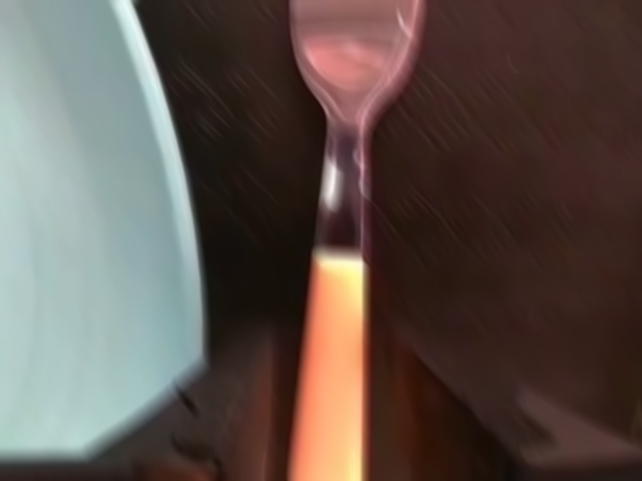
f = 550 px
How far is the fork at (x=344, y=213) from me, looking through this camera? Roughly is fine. Close to 11 cm.
